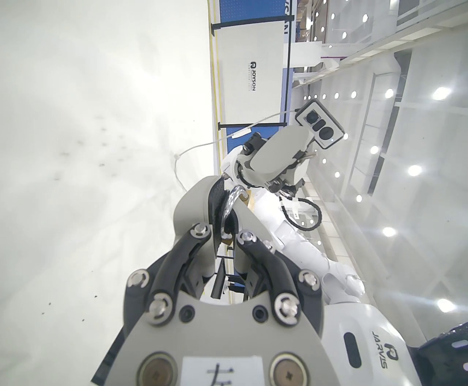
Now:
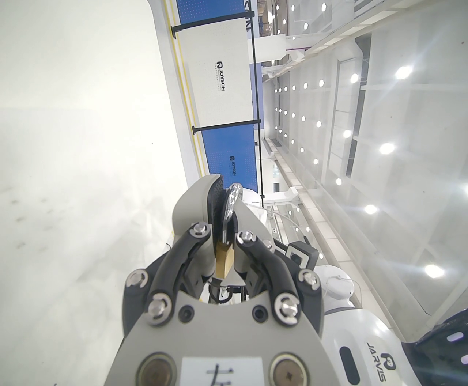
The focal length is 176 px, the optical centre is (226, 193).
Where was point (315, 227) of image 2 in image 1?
[327, 242]
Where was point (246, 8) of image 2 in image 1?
[285, 12]
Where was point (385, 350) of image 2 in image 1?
[389, 342]
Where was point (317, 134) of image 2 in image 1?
[342, 147]
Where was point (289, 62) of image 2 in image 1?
[322, 70]
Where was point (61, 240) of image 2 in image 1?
[125, 172]
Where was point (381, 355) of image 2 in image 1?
[384, 345]
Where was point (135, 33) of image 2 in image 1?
[194, 20]
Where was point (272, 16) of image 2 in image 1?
[311, 22]
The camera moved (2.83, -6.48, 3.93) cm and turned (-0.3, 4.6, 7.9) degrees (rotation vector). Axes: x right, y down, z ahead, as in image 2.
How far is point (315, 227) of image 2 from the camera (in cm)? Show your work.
In image 1: (327, 242)
Lens distortion: small
Without the rotation = (327, 242) rotated by (0.3, -4.6, -7.9) degrees = (314, 226)
Parallax in x = 314 - 315 = -1 px, too small to triangulate
Depth by eye ≈ 948.3 cm
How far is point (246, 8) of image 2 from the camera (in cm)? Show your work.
In image 1: (285, 12)
Lens distortion: too large to triangulate
Depth by eye ≈ 221.2 cm
